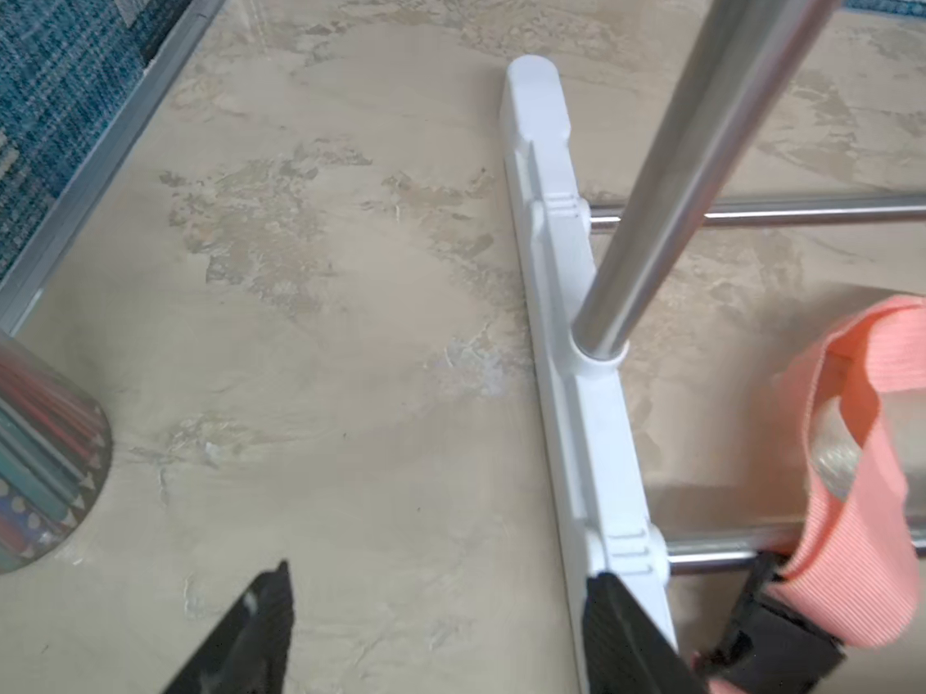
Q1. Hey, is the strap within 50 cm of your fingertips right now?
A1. yes

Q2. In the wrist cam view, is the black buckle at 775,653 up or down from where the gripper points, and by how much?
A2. 11.8 cm down

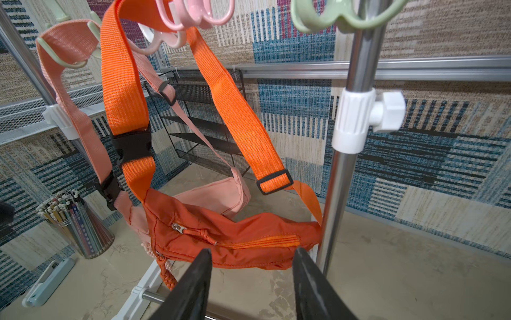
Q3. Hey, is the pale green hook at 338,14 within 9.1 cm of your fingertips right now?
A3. no

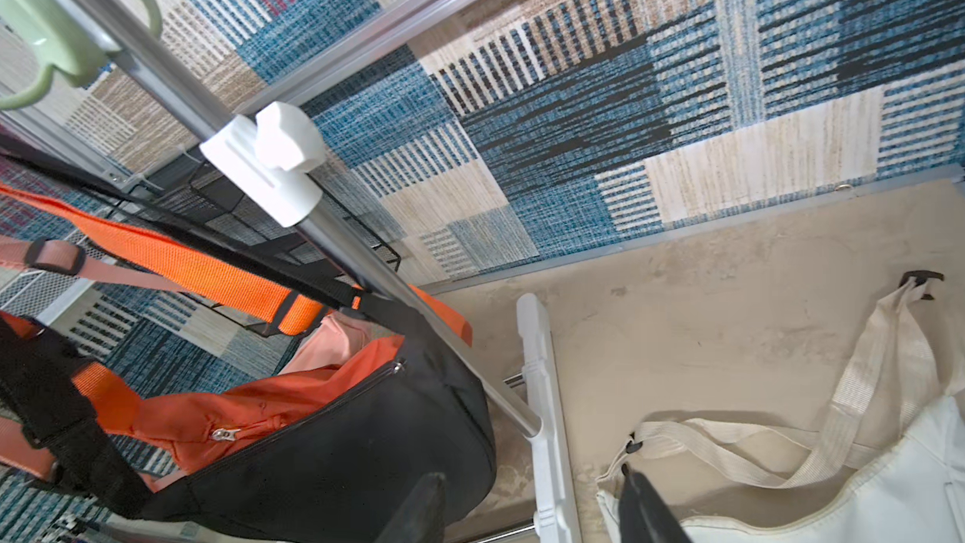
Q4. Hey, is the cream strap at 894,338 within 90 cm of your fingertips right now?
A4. yes

